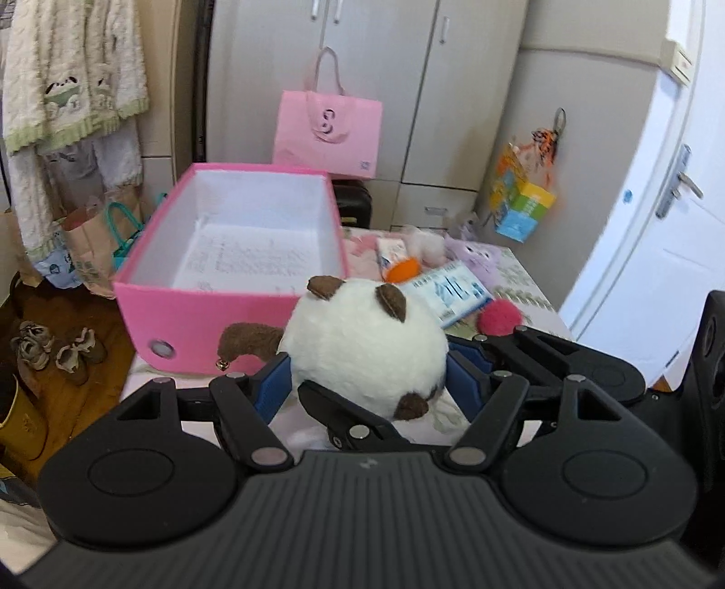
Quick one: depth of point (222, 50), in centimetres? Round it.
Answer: Approximately 79 cm
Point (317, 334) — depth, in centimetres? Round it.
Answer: Approximately 14 cm
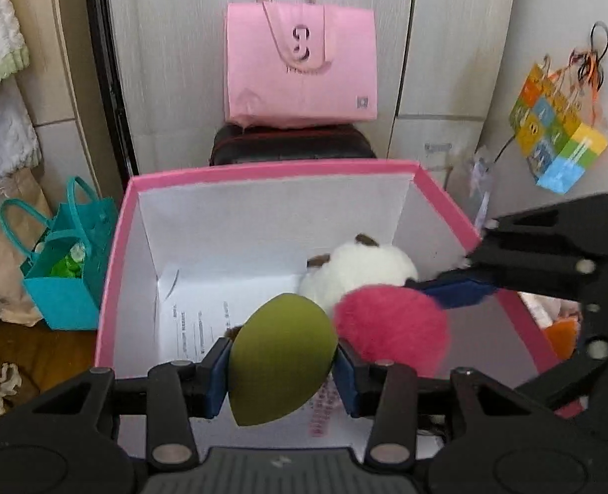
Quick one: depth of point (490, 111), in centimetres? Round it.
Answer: Approximately 101 cm
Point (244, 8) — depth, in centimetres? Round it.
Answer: Approximately 64 cm
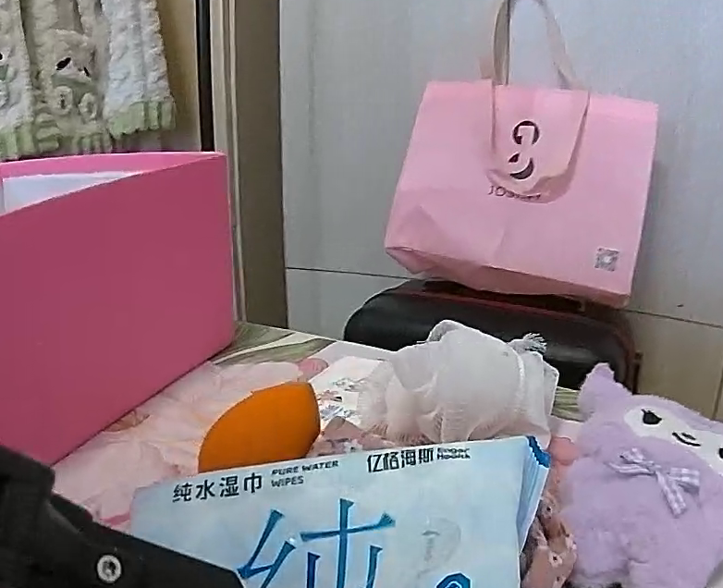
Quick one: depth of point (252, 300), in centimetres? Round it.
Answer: Approximately 135 cm
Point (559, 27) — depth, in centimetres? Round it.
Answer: Approximately 87 cm
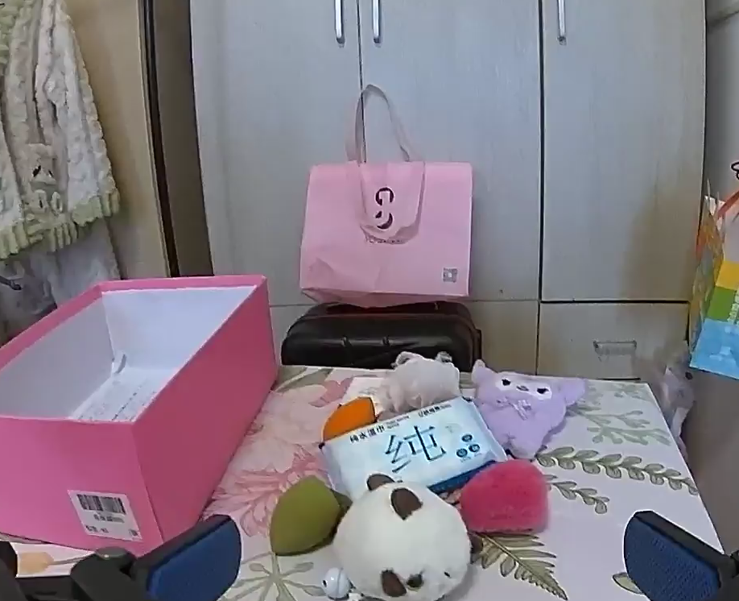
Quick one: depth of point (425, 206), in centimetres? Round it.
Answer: Approximately 109 cm
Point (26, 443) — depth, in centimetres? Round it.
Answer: Approximately 34 cm
